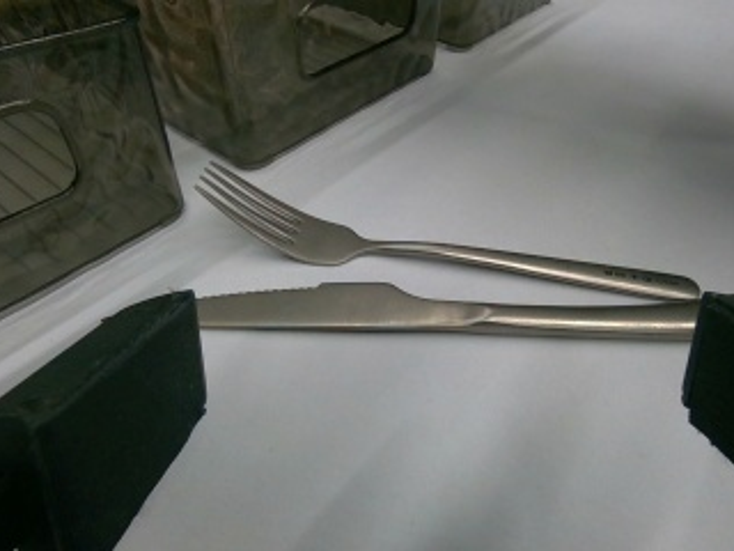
The knife at 418,311 and the spot at 590,520 sit about 8.1 centimeters from each other.
Of the knife at 418,311 and the spot at 388,423, the shallower in depth is the spot at 388,423.
The estimated depth of the spot at 189,53 from the camera is 20.3 centimeters.
The depth of the spot at 457,299 is 18.1 centimeters.
Measured in 3D, the distance from the spot at 184,70 to the spot at 388,423 is 16.5 centimeters.
Going straight from the spot at 457,299 to the spot at 232,350 covers 8.0 centimeters.
